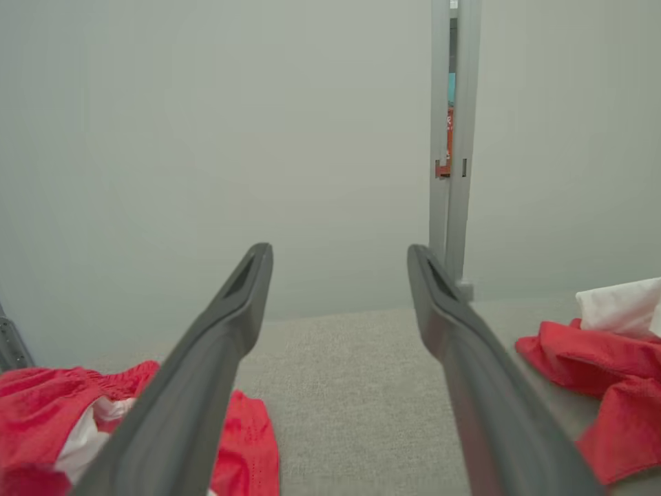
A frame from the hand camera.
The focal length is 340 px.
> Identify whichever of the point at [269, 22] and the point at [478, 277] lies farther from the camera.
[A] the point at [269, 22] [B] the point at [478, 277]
[B]
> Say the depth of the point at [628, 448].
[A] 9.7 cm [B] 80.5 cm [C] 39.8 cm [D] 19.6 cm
[D]
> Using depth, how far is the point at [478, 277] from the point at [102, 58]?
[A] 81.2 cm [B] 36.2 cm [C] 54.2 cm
[A]
